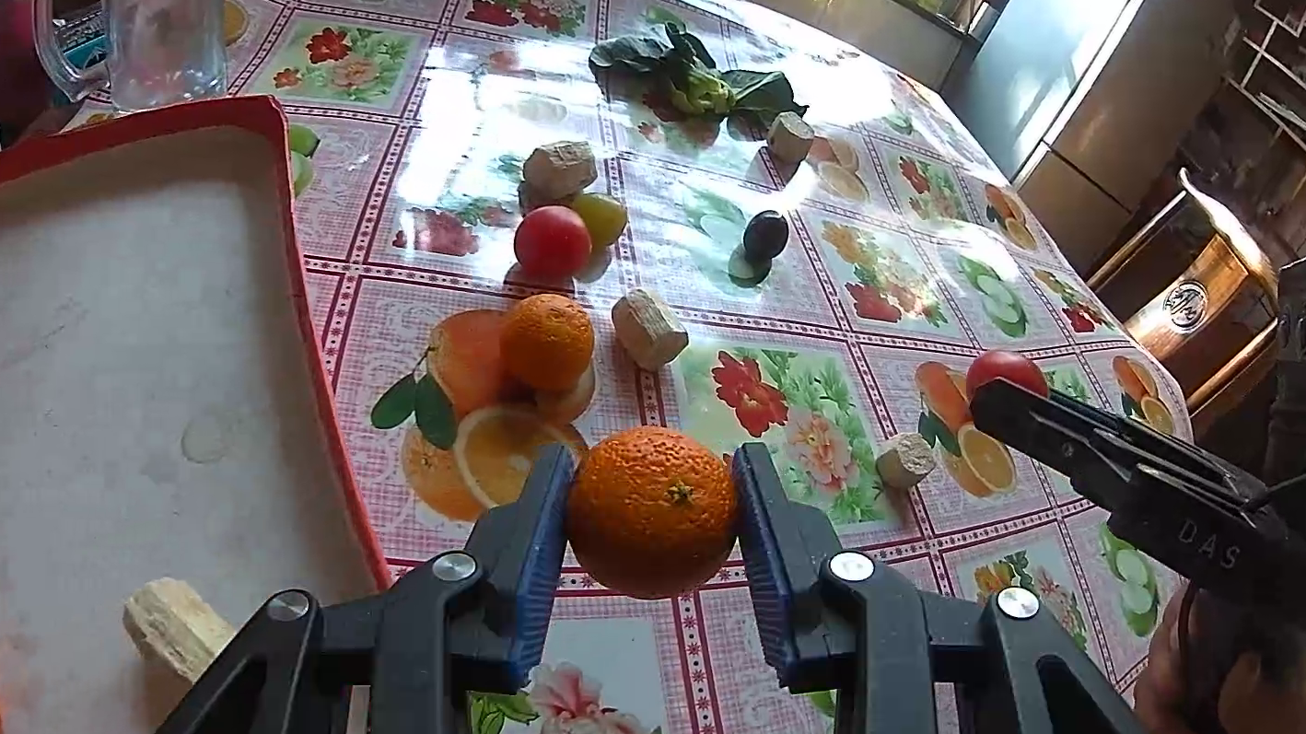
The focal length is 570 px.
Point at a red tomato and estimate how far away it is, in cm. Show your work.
Pixel: (553, 243)
Edges: (514, 242), (590, 242)
Span in pixels = 590 - 514 = 76 px
True span ≈ 3.2 cm
Depth = focal length * true span / span in pixels = 570 * 3.2 / 76 = 24.0 cm
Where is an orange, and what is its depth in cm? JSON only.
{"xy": [650, 505], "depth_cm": 10.1}
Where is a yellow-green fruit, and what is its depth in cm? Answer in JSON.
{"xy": [604, 217], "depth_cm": 26.0}
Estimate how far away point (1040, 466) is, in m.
0.282
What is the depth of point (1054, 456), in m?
0.137
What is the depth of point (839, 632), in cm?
6.8
